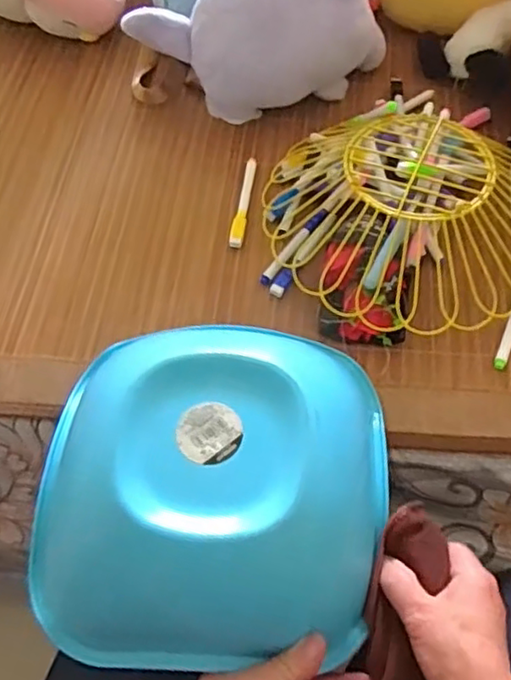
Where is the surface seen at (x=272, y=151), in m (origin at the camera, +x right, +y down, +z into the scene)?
(0.019, -0.205, 0.677)

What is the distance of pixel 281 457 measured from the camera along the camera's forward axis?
16.86 inches

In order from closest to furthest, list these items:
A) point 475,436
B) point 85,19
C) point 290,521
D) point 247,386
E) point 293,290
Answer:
point 290,521 < point 247,386 < point 475,436 < point 293,290 < point 85,19

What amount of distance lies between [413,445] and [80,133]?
0.496m

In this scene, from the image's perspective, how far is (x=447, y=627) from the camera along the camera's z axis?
0.407m

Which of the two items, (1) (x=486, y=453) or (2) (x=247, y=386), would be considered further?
(1) (x=486, y=453)

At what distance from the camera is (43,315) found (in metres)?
0.597

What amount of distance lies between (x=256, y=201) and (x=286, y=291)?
0.111 m

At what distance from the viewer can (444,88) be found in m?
0.705

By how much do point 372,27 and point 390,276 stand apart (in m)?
0.300

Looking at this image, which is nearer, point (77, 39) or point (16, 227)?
point (16, 227)

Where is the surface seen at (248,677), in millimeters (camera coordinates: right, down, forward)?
(-4, 213, 414)

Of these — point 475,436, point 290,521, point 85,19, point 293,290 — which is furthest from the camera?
point 85,19

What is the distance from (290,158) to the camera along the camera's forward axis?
66.0cm

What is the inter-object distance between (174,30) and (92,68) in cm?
15.9

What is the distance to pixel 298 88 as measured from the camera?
26.75 inches

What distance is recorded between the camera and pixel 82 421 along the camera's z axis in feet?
1.553

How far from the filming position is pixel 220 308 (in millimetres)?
588

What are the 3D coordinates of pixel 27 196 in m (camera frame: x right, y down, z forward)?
(-0.238, -0.151, 0.669)

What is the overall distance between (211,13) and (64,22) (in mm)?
225

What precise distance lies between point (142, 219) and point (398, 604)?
42.0cm

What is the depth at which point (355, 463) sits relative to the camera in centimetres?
47.0

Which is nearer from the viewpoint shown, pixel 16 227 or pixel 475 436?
pixel 475 436
